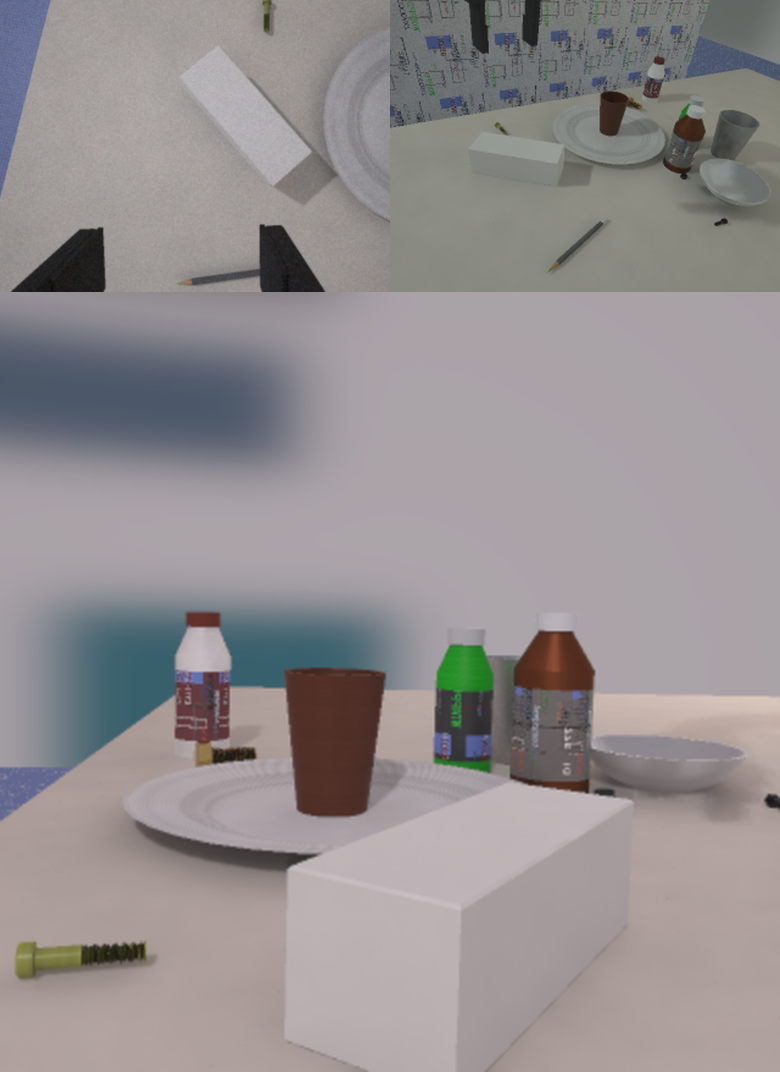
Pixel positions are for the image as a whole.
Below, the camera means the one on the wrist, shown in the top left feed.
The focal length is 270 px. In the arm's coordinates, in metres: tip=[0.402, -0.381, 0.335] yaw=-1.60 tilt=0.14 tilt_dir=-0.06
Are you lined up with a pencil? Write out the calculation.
Pencil: pixel (221, 278)
Spot straight below the gripper: (201, 179)
Gap right in the image ≈ 0.025 m
Gap up in the image ≈ -0.120 m
Image right, in the arm's axes = (cos(yaw), sin(yaw)) = (cos(-1.60), sin(-1.60)) = (-0.029, -1.000)
Image up, in the arm's axes = (-sin(yaw), cos(yaw)) = (1.000, -0.029)
Move = gap right × image right + gap up × image up = 0.025 × (-0.029, -1.000) + (-0.120) × (1.000, -0.029) = (-0.121, -0.022) m
New position = tip + move = (0.402, -0.381) + (-0.121, -0.022) = (0.281, -0.403) m
Length of the move = √((-0.121)² + (-0.022)²) = 0.123 m
Lined up (within 0.02 m)? 0.123 ≥ 0.02, so no
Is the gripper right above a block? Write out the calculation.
Block: pixel (244, 116)
Spot straight below the gripper: (201, 179)
Gap right in the image ≈ 0.051 m
Gap up in the image ≈ 0.076 m
Image right, in the arm's axes = (cos(yaw), sin(yaw)) = (cos(-1.60), sin(-1.60)) = (-0.029, -1.000)
Image up, in the arm's axes = (-sin(yaw), cos(yaw)) = (1.000, -0.029)
Move = gap right × image right + gap up × image up = 0.051 × (-0.029, -1.000) + 0.076 × (1.000, -0.029) = (0.075, -0.053) m
New position = tip + move = (0.402, -0.381) + (0.075, -0.053) = (0.477, -0.434) m
Length of the move = √(0.075² + (-0.053)²) = 0.092 m
Lined up (within 0.02 m)? 0.092 ≥ 0.02, so no
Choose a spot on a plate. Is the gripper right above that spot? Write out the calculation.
Plate: pixel (382, 124)
Spot straight below the gripper: (201, 179)
Gap right in the image ≈ 0.240 m
Gap up in the image ≈ 0.070 m
Image right, in the arm's axes = (cos(yaw), sin(yaw)) = (cos(-1.60), sin(-1.60)) = (-0.029, -1.000)
Image up, in the arm's axes = (-sin(yaw), cos(yaw)) = (1.000, -0.029)
Move = gap right × image right + gap up × image up = 0.240 × (-0.029, -1.000) + 0.070 × (1.000, -0.029) = (0.063, -0.242) m
New position = tip + move = (0.402, -0.381) + (0.063, -0.242) = (0.465, -0.623) m
Length of the move = √(0.063² + (-0.242)²) = 0.250 m
Lined up (within 0.02 m)? 0.250 ≥ 0.02, so no
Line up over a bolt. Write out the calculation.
Bolt: pixel (266, 13)
Spot straight below the gripper: (201, 179)
Gap right in the image ≈ 0.091 m
Gap up in the image ≈ 0.221 m
Image right, in the arm's axes = (cos(yaw), sin(yaw)) = (cos(-1.60), sin(-1.60)) = (-0.029, -1.000)
Image up, in the arm's axes = (-sin(yaw), cos(yaw)) = (1.000, -0.029)
Move = gap right × image right + gap up × image up = 0.091 × (-0.029, -1.000) + 0.221 × (1.000, -0.029) = (0.218, -0.097) m
New position = tip + move = (0.402, -0.381) + (0.218, -0.097) = (0.620, -0.478) m
Length of the move = √(0.218² + (-0.097)²) = 0.239 m
Lined up before the move (within 0.02 m)? 0.239 ≥ 0.02, so no
